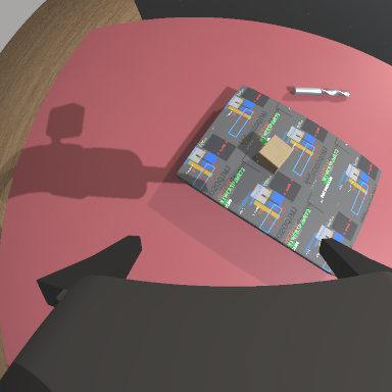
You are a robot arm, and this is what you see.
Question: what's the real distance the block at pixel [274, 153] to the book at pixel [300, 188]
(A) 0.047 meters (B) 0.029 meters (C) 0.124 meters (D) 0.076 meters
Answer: A

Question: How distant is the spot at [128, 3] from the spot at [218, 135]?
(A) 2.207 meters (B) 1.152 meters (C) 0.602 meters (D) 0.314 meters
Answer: A

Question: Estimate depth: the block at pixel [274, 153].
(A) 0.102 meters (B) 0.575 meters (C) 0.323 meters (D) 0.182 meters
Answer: D

